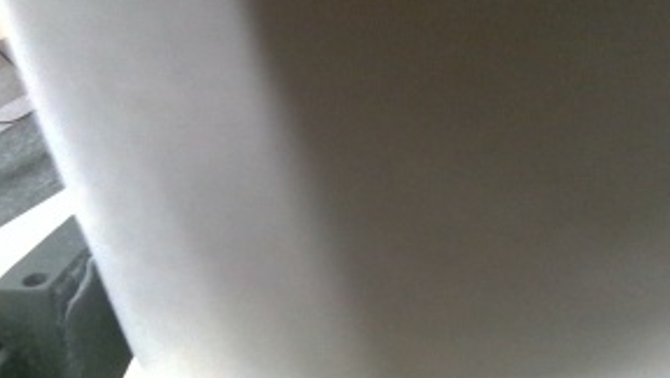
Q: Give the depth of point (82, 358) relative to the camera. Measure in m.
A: 0.07 metres.
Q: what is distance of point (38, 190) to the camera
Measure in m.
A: 1.24 metres.
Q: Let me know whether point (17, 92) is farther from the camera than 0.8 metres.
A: Yes.
